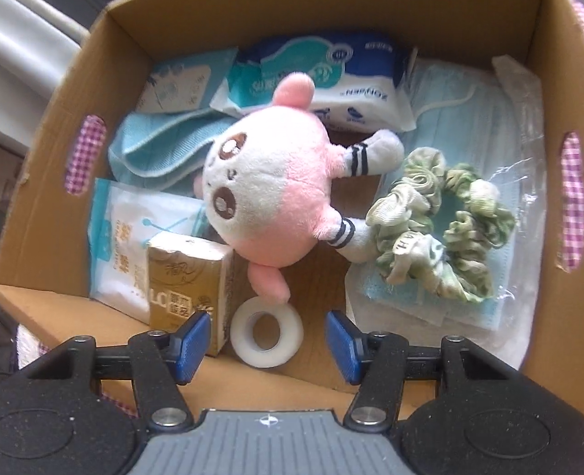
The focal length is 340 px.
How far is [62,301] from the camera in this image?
22.5 centimetres

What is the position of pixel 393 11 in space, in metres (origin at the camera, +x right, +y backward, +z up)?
(0.075, -0.196, 0.159)

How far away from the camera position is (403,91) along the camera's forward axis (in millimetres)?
208

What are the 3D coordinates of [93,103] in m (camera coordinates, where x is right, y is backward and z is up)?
(-0.180, -0.258, 0.124)

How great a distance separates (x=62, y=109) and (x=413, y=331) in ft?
1.04

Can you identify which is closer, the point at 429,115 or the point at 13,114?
the point at 429,115

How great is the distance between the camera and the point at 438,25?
0.640 feet

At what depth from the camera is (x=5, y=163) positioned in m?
0.95

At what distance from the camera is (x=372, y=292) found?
19.9 cm

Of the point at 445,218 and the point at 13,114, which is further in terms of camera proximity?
the point at 13,114

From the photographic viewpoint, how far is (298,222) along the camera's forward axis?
18.1cm

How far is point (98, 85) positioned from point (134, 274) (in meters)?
0.18

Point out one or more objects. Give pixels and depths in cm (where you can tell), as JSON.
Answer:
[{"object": "pink-and-white plush toy", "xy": [272, 194], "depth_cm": 17.4}, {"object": "wet-wipe pack", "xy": [318, 76]}, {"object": "white tape roll", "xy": [266, 332], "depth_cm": 21.8}, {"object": "teal cloth", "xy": [162, 144], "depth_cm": 25.7}, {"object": "swab pack", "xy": [130, 254], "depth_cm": 26.2}, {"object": "green scrunchie", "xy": [441, 226], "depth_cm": 17.4}]

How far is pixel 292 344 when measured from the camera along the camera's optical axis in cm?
20.9

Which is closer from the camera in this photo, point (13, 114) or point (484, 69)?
point (484, 69)

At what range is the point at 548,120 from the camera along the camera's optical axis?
0.16 m

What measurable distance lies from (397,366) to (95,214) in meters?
0.30

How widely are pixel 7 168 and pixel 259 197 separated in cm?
137.3
